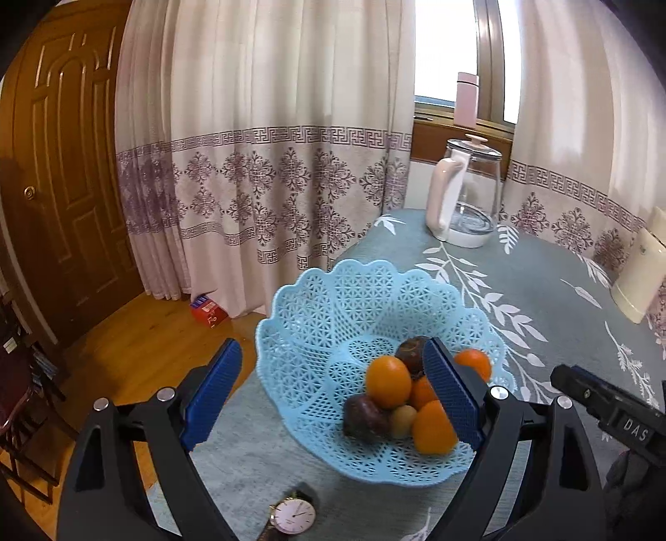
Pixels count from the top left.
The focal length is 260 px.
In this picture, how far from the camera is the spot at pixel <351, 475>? 0.101 m
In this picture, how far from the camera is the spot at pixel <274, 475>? 0.141 m
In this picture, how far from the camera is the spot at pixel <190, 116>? 0.783 m
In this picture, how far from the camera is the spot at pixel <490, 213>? 0.448 m
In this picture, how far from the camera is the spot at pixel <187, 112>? 0.767 m
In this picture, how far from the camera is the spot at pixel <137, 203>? 1.001 m
